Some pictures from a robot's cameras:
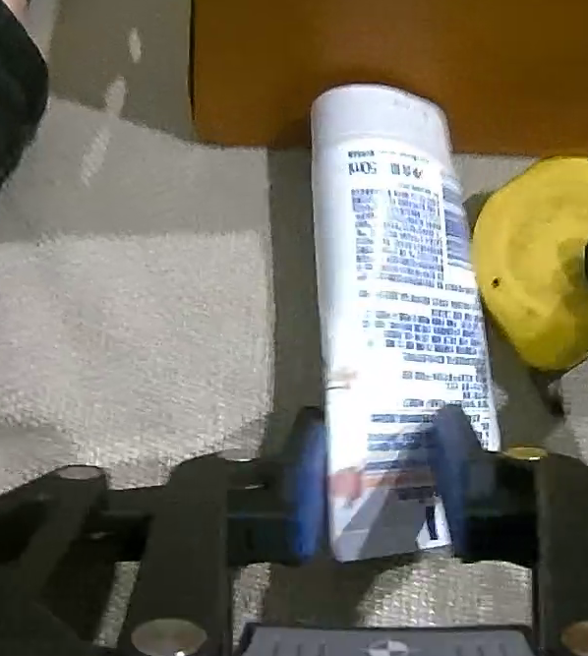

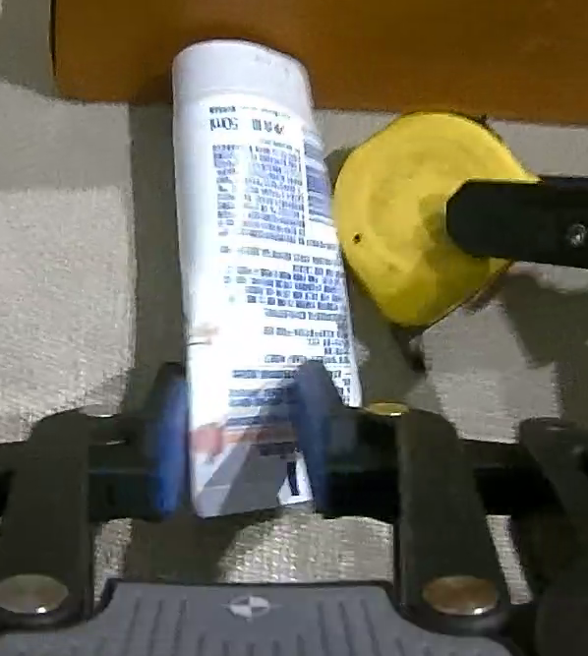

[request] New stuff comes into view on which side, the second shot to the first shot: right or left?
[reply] left
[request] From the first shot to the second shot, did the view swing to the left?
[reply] no
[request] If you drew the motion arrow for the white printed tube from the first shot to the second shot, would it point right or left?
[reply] left
